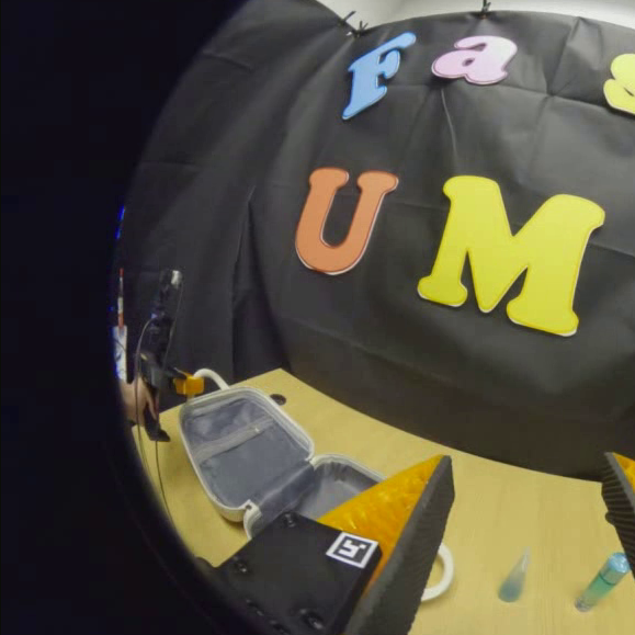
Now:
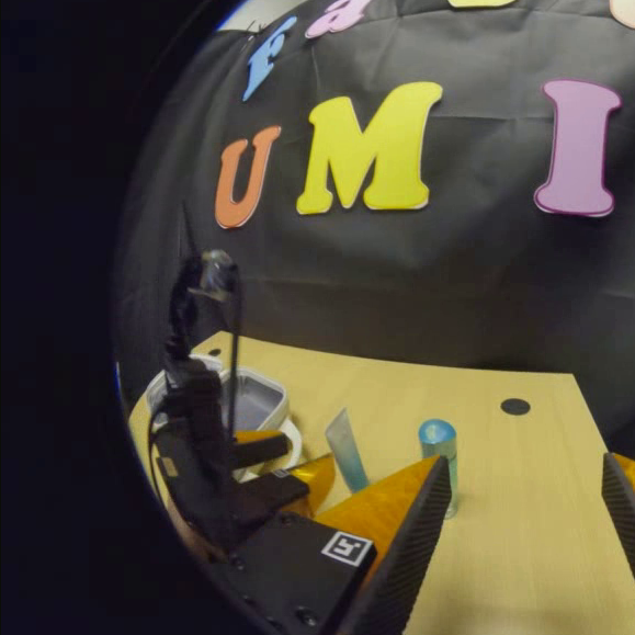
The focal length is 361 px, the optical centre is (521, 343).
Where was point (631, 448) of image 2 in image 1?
out of view
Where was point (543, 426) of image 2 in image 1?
hidden
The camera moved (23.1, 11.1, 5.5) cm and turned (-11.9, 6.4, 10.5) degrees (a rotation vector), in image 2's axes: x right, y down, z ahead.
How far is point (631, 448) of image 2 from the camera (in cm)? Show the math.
Same point in image 1: out of view, so can't triangulate
Depth ≈ 95.1 cm
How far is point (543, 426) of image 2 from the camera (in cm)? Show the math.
Same point in image 1: hidden, so can't triangulate
Depth ≈ 63.8 cm
